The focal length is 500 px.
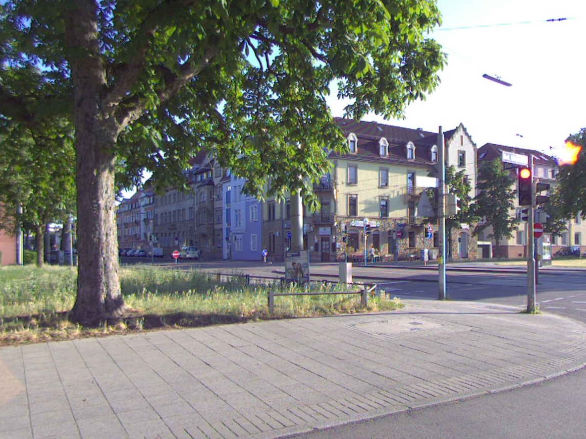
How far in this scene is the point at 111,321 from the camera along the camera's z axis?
24.9ft

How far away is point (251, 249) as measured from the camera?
6858 cm

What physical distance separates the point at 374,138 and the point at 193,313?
5382cm

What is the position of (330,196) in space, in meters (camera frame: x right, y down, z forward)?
(4.27, -2.45, 55.65)

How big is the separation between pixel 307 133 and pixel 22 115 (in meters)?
5.63

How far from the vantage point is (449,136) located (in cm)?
6459

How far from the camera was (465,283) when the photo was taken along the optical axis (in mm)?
17763

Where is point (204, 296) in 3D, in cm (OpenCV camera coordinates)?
(-188, 158, 1073)

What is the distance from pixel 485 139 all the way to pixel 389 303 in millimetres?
73747

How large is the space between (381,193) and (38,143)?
4935 cm

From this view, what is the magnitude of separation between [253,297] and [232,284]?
3821 millimetres

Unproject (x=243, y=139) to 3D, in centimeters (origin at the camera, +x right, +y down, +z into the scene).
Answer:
(-117, -183, 1201)

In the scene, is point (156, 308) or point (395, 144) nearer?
point (156, 308)

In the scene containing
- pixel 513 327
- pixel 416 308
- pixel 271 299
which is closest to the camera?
pixel 513 327

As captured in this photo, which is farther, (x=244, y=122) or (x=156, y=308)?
(x=244, y=122)

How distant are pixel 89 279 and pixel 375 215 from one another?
52149 mm

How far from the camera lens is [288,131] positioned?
10844mm

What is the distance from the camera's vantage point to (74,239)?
786 centimetres

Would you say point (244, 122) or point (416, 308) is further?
point (244, 122)

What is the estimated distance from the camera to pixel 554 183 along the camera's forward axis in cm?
6506

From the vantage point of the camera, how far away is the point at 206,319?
816 centimetres

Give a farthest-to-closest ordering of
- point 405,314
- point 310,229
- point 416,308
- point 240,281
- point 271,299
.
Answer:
point 310,229, point 240,281, point 271,299, point 416,308, point 405,314

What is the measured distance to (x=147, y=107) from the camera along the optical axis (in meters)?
8.18
